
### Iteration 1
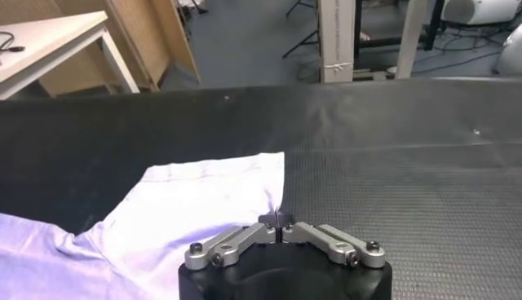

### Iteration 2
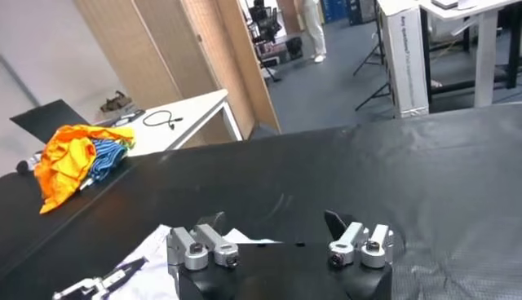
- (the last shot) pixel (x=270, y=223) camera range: 1.4 feet
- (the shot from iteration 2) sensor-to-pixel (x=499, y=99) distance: 5.9 feet
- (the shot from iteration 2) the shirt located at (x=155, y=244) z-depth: 1.6 feet
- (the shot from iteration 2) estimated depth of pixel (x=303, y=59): 15.9 feet
